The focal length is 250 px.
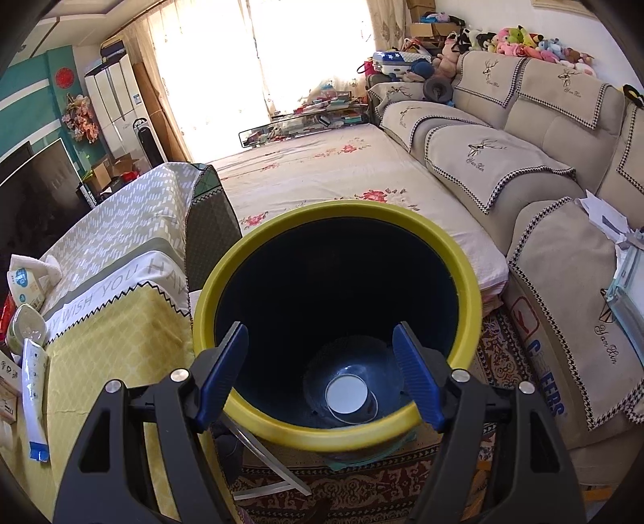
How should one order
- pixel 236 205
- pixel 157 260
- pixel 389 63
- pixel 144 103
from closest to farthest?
pixel 157 260 → pixel 236 205 → pixel 389 63 → pixel 144 103

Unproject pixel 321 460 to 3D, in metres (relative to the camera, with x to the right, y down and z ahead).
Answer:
(0.006, 0.583, 0.566)

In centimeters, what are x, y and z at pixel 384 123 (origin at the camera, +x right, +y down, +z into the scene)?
(48.2, -104.0, 159.4)

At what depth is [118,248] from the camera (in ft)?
0.740

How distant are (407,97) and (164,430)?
2.049 meters

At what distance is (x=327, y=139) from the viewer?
184.9cm

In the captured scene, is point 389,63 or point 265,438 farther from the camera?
point 389,63

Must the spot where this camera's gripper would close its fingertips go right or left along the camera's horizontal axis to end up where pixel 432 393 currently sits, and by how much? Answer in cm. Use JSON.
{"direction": "right", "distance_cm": 3.6}

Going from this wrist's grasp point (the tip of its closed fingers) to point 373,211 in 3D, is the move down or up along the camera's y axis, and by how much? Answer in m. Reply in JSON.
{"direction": "up", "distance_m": 0.089}

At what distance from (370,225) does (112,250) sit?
12.26 inches

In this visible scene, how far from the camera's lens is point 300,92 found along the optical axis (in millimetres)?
2103

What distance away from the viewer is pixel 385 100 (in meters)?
1.522

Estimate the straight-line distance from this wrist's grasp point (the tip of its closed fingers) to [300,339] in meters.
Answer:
0.210

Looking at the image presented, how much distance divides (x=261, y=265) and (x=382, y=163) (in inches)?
51.92

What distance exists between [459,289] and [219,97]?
2.789m

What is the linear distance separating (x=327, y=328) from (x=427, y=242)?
19.4cm

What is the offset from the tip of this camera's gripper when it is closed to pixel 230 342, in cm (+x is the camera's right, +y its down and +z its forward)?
(-3.8, -0.4, -3.5)

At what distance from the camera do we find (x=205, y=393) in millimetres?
66

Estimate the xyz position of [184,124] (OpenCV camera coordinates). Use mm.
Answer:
(-1490, -1537, 2123)

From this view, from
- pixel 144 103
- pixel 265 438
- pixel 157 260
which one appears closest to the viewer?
pixel 265 438

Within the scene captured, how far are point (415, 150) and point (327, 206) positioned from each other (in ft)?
4.164

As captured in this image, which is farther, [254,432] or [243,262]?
[243,262]

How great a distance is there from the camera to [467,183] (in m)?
0.803

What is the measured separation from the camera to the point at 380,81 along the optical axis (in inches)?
64.40

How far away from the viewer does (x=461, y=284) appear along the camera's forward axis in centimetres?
16.4

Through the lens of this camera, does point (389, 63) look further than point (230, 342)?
Yes

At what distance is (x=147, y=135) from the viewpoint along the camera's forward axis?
163.7 centimetres
